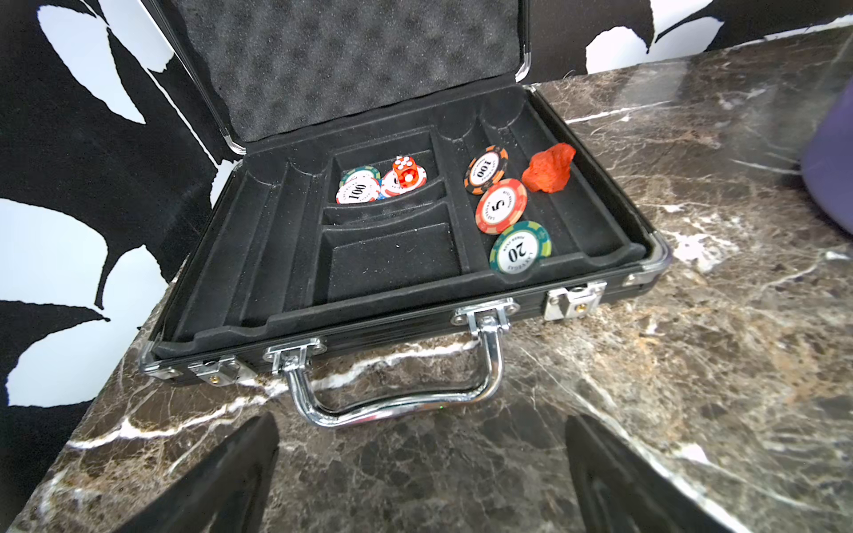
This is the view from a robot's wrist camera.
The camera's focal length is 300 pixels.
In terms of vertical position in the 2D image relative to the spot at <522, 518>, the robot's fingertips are further up.
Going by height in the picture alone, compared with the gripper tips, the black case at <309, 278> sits higher.
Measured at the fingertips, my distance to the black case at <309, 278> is 13.7 centimetres.
